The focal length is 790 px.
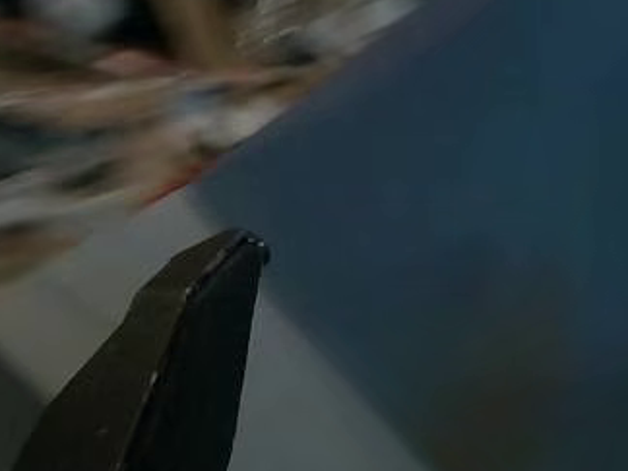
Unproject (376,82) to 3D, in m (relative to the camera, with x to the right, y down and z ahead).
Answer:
(0.014, -0.034, 0.170)

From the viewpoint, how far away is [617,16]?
147 millimetres

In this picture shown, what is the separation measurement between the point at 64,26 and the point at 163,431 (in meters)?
0.487

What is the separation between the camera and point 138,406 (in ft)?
0.243

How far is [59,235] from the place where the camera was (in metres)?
0.365

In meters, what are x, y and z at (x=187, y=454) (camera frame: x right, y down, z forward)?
(-0.012, 0.021, 0.082)

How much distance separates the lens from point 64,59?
522 millimetres

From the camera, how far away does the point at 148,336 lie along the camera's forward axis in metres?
0.082

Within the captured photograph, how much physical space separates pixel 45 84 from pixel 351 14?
0.205 metres

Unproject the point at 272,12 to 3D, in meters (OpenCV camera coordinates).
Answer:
(-0.029, -0.157, 0.549)

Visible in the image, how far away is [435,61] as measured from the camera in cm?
16.3

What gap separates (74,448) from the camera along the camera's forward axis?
7.2 centimetres

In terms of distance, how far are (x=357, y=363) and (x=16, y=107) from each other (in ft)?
1.138

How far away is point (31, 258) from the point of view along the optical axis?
1.156ft

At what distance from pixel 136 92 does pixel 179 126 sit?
0.059 m

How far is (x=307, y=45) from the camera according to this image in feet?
1.735
